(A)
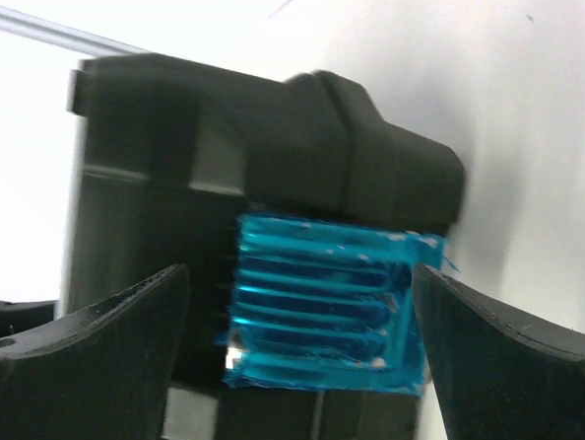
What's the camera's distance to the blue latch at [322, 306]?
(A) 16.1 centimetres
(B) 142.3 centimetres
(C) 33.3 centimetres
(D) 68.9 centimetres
A
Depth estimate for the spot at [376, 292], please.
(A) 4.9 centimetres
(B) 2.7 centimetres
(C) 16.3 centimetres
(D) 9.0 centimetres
C
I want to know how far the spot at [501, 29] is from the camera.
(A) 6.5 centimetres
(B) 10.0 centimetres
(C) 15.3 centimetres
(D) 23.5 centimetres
D
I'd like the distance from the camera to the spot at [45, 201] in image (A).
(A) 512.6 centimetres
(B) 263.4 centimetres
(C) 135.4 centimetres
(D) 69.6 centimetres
D
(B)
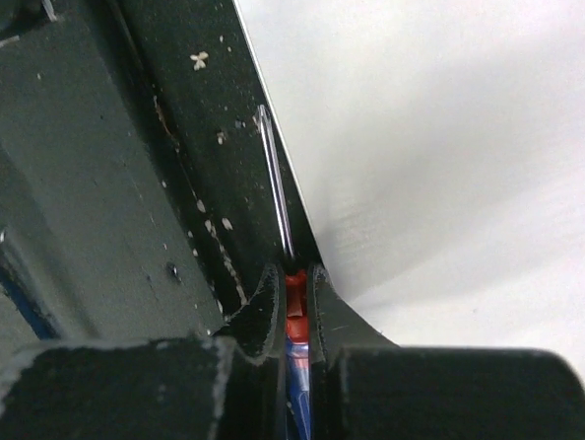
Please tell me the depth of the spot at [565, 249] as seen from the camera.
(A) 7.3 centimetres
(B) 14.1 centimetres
B
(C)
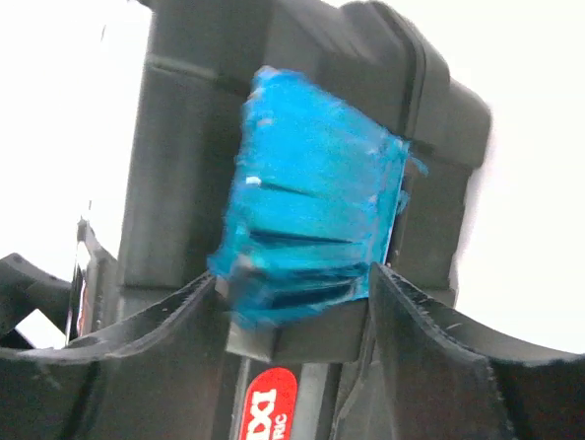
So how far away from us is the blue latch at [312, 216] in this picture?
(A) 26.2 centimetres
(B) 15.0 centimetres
B
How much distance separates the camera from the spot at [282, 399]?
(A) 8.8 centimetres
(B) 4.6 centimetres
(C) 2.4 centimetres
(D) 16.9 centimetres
D
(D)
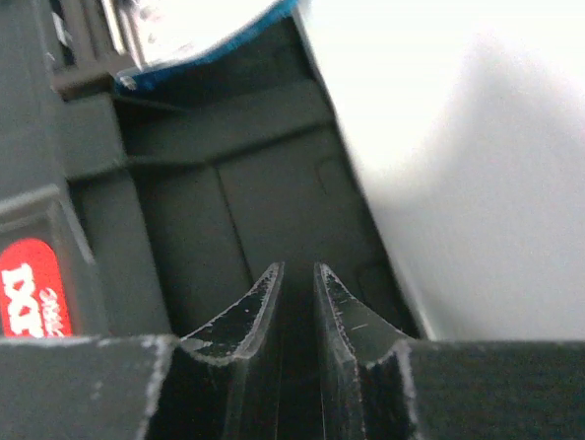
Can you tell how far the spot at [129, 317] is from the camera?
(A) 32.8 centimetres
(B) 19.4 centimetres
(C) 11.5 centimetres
C
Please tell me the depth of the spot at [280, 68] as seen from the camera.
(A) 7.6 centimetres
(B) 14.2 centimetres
B
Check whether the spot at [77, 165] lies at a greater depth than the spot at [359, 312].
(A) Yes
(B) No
A
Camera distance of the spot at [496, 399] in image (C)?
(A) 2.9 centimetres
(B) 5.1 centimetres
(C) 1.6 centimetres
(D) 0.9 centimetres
B
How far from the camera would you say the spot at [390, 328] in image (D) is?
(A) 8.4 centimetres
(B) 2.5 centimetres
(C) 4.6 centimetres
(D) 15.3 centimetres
A
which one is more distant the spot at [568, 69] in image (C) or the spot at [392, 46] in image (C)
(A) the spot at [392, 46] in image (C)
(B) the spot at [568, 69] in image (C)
B
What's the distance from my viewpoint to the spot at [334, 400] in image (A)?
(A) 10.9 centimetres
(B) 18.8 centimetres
B
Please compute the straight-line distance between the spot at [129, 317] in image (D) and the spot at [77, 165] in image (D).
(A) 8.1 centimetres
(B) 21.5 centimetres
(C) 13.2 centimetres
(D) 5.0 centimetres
D
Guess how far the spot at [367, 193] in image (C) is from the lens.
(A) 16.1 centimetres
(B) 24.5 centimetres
A
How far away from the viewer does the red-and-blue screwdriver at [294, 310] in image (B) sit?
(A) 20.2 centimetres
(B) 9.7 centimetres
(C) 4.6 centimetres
B
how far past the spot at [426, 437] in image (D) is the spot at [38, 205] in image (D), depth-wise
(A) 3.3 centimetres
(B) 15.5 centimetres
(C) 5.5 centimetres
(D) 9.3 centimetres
D
